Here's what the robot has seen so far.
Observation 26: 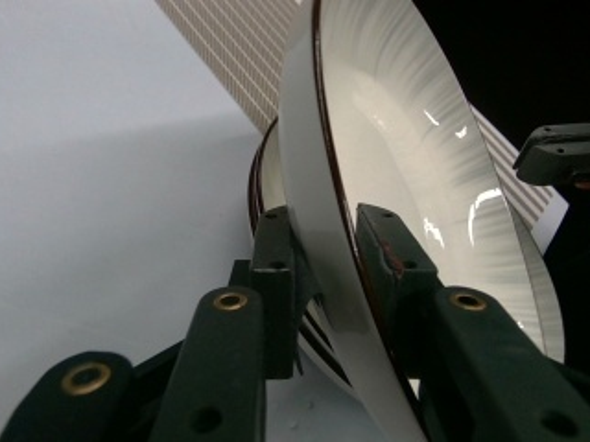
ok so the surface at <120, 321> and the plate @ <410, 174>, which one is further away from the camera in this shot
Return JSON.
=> {"answer": "plate @ <410, 174>"}
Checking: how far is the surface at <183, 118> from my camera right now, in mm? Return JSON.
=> {"answer_mm": 212}
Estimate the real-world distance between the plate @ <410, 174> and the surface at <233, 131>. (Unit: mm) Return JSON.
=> {"answer_mm": 100}
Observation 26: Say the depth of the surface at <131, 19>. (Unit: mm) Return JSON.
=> {"answer_mm": 237}
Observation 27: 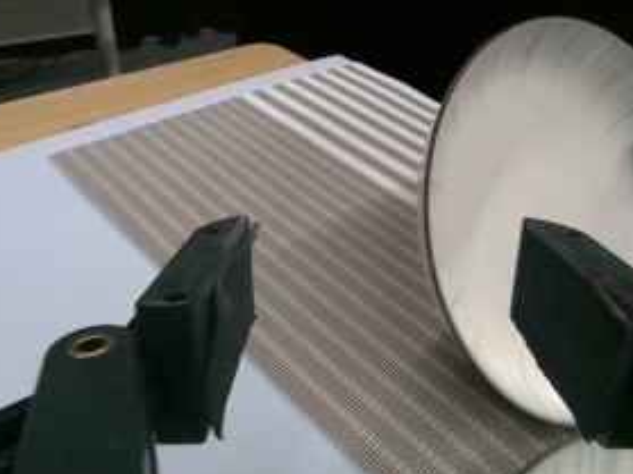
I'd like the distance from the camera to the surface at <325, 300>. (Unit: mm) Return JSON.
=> {"answer_mm": 248}
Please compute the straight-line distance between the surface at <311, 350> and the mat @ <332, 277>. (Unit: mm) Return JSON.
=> {"answer_mm": 47}
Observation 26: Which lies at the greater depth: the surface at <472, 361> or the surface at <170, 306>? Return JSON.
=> {"answer": "surface at <170, 306>"}
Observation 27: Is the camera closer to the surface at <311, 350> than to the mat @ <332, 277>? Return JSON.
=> {"answer": true}
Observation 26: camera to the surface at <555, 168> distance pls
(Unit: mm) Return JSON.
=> {"answer_mm": 193}
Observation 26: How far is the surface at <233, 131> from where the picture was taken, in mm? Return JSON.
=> {"answer_mm": 226}
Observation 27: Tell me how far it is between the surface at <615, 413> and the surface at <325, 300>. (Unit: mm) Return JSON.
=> {"answer_mm": 181}
